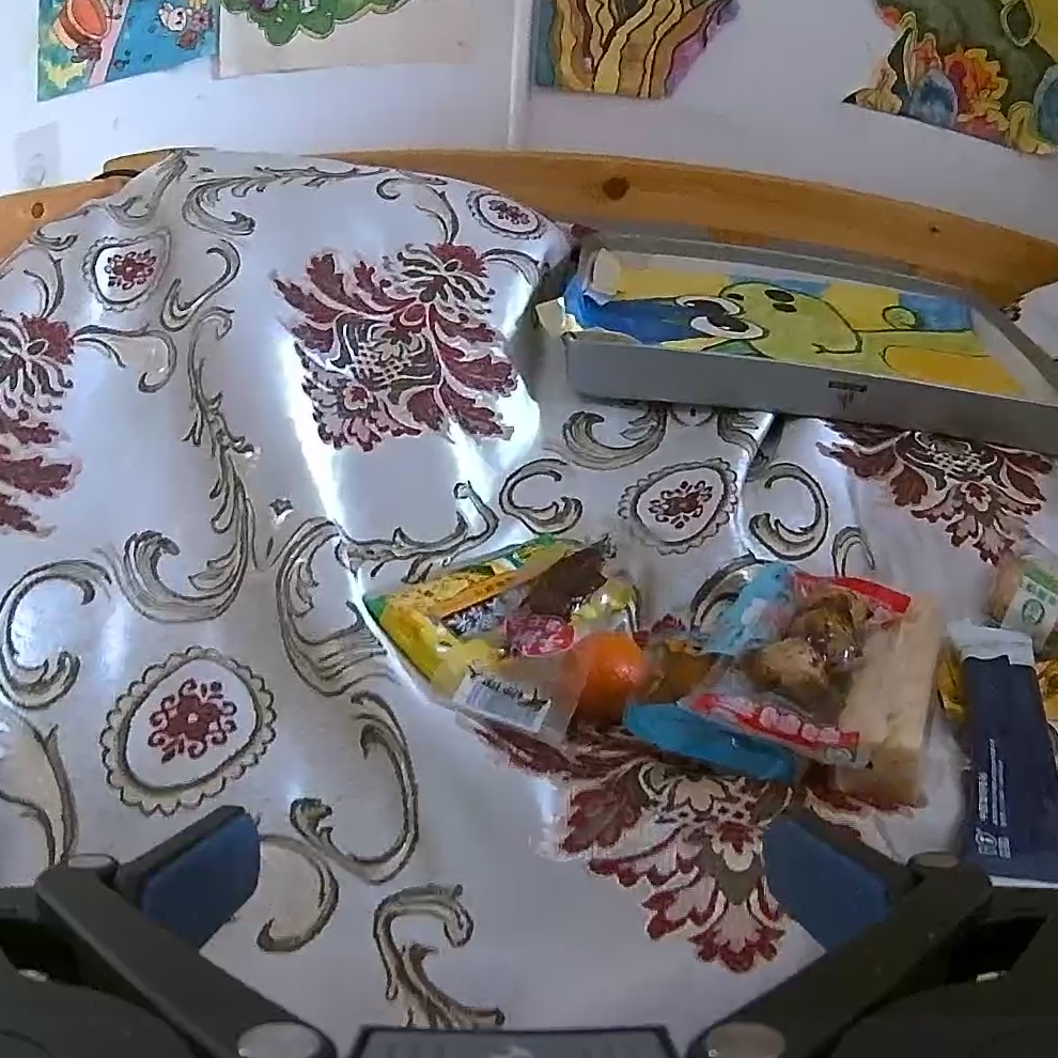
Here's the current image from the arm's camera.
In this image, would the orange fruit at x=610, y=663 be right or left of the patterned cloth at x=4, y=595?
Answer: right
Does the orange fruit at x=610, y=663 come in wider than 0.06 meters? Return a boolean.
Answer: False
